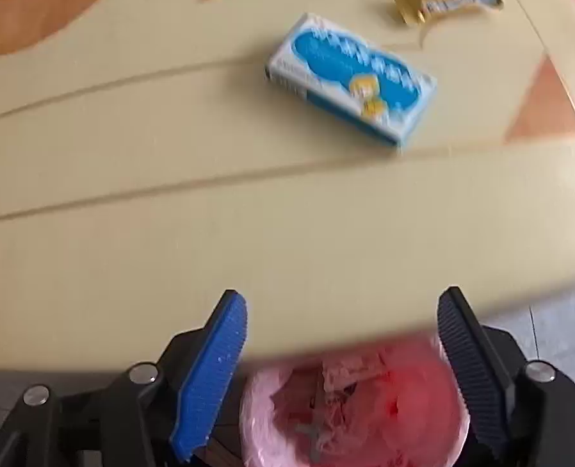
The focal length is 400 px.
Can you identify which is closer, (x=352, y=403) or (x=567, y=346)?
(x=352, y=403)

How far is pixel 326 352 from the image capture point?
24.1 cm

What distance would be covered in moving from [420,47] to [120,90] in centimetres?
25.3

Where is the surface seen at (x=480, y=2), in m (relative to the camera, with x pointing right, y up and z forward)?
(0.175, 0.215, 0.289)

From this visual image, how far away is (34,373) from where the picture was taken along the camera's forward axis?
23.5 cm

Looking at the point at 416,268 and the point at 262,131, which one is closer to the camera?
the point at 416,268

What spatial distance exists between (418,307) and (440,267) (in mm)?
31

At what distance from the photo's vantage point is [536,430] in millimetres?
58

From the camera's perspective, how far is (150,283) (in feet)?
0.81

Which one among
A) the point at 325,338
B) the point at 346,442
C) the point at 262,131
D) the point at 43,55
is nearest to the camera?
the point at 325,338

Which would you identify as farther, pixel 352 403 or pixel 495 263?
pixel 352 403

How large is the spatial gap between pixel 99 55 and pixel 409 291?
0.32 meters

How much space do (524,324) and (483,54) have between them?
0.60 m

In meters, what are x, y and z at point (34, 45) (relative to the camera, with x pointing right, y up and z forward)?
(-0.265, 0.177, 0.305)

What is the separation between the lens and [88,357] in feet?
0.77

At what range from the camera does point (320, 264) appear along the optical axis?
9.79 inches

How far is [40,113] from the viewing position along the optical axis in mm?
284

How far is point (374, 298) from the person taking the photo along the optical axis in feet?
0.80

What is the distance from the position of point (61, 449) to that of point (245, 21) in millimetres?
326

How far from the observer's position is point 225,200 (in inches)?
10.24

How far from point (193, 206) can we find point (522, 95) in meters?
0.28

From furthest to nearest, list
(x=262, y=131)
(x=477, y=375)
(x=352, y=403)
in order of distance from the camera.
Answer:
(x=352, y=403)
(x=262, y=131)
(x=477, y=375)

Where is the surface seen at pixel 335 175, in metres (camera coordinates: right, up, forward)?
(0.032, 0.039, 0.263)
